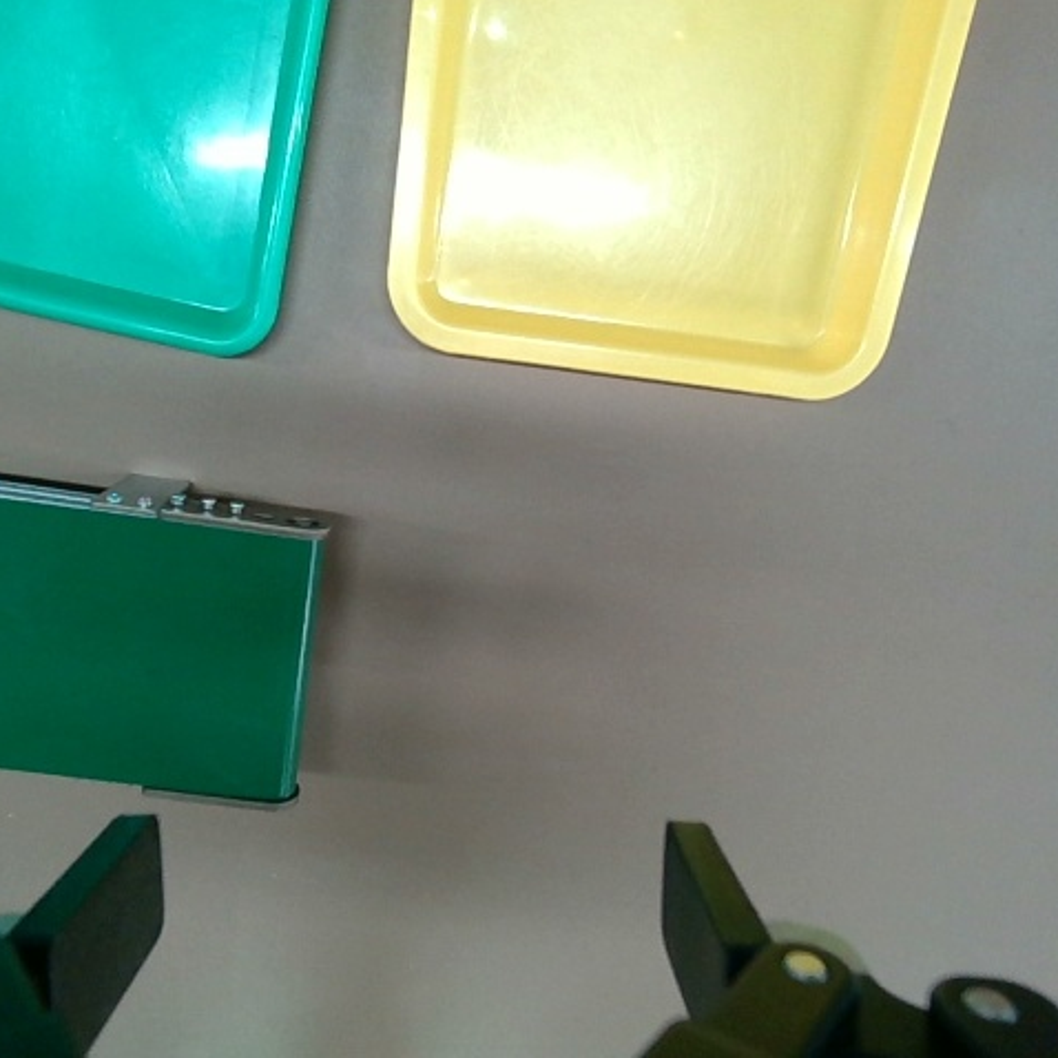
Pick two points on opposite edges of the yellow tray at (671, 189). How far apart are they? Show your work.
Physical span ≈ 26.1 cm
Opposite edges: (402, 150), (922, 200)
Apparent span = √((922 - 402)² + (200 - 150)²) = 522 px
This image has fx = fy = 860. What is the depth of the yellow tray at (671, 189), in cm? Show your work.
Distance from the camera = focal length × physical span / apparent span = 860 × 26.1 / 522 = 43.0 cm
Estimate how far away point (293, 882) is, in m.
0.56
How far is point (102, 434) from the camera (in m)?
0.47
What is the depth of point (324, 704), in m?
0.52
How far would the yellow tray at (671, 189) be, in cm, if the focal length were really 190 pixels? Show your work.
Distance from the camera = focal length × physical span / apparent span = 190 × 26.1 / 522 = 9.5 cm
